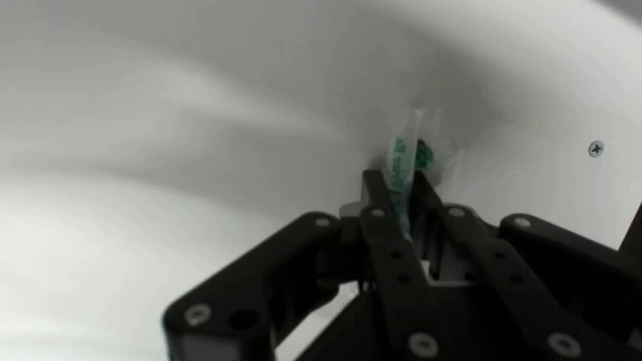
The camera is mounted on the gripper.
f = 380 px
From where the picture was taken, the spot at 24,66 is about 15.4 cm away.
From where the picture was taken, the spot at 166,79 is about 16.2 cm away.
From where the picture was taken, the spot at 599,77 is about 19.2 cm away.
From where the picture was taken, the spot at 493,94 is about 18.5 cm away.
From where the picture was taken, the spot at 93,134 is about 16.2 cm away.
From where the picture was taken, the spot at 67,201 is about 16.7 cm away.
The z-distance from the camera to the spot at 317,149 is 17.7 cm.
